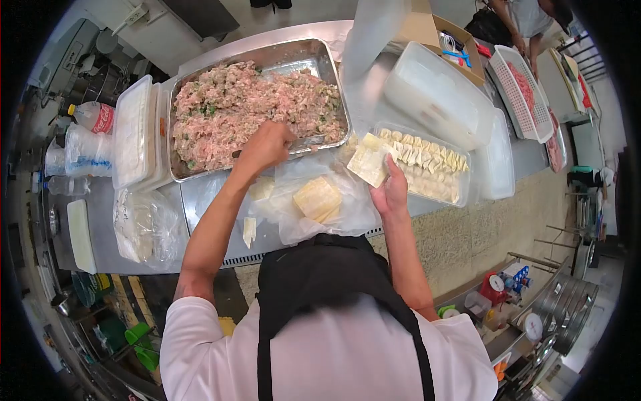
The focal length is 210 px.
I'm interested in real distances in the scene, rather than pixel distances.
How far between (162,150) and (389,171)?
58.4 cm

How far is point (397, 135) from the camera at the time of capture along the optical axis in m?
0.48

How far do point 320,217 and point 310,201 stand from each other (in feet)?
0.15

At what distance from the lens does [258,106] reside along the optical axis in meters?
0.44

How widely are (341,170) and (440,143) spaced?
0.29 metres

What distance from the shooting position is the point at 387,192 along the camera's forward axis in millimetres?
370

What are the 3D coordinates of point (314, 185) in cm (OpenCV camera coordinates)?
(-1.4, -3.3, 48.2)

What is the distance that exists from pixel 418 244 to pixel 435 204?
1131mm

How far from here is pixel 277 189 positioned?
49.9 cm

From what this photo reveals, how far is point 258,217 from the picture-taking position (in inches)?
20.09

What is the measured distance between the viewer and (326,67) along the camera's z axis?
0.46 m

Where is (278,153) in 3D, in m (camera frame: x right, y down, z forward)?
(-0.069, -0.078, 0.331)

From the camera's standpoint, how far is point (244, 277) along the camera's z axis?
1438 mm

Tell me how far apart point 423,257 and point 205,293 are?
5.421ft

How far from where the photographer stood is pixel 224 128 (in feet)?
1.45

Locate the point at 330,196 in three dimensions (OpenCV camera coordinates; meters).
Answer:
(0.024, -0.009, 0.479)

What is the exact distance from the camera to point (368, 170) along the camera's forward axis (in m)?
0.41

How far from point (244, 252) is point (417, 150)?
52.9 centimetres
